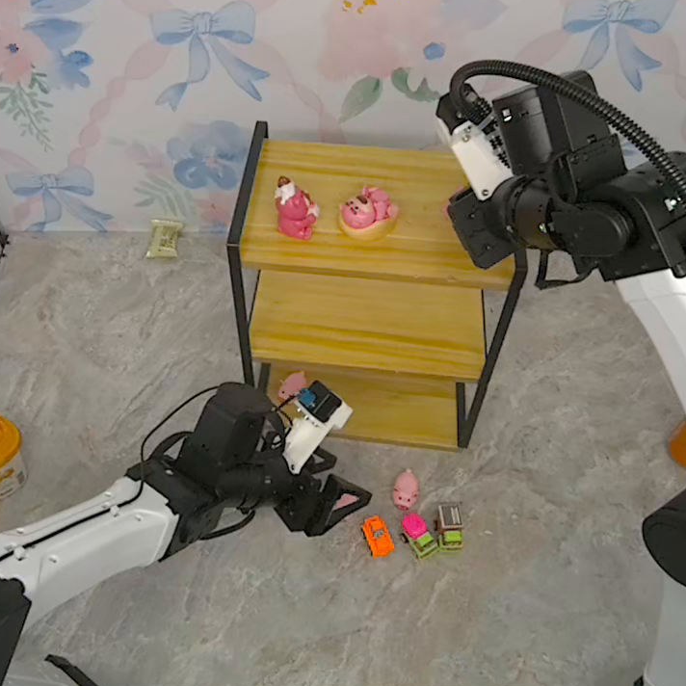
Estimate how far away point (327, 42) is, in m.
0.988
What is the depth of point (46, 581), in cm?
48.2
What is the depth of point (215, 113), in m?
1.073
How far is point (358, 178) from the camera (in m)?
0.809
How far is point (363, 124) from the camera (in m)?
1.088
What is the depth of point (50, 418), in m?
1.010
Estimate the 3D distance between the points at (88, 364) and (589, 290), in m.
0.794
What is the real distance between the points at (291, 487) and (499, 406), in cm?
40.7
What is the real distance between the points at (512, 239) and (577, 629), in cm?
51.5
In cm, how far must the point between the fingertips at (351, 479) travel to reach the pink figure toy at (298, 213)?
31.8
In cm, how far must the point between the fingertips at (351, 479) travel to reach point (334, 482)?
9.3
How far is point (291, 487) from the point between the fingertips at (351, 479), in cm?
10.7
